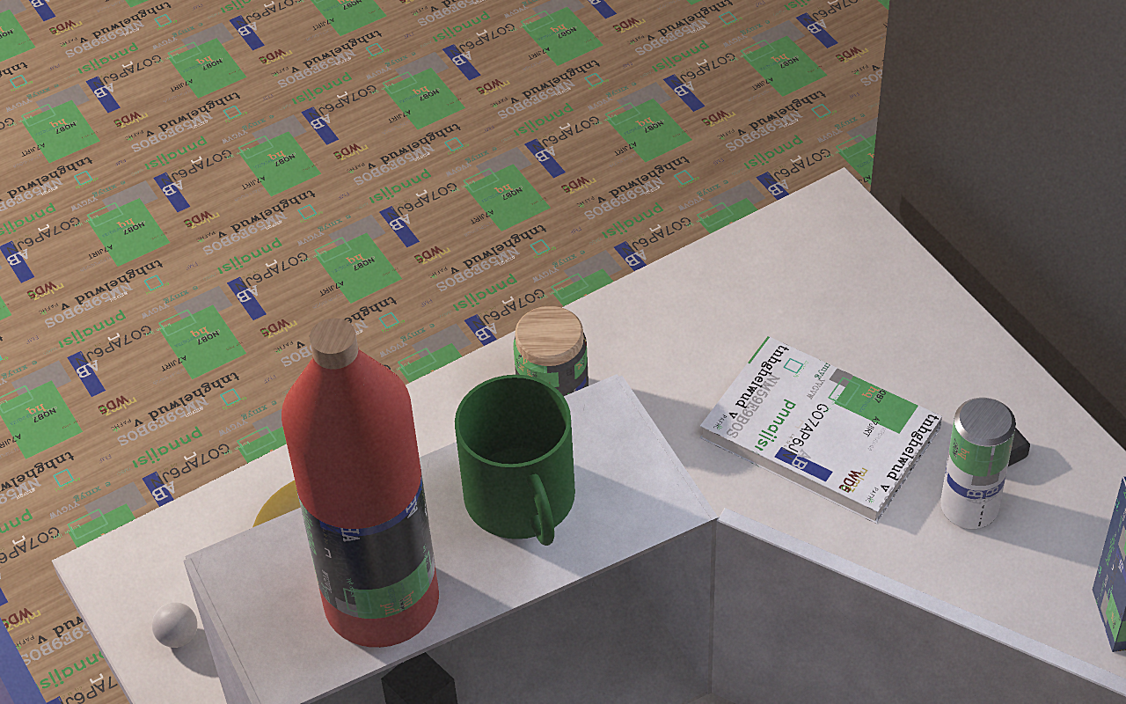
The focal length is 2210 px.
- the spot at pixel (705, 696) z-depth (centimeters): 191
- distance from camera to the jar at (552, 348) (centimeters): 203
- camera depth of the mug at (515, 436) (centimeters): 174
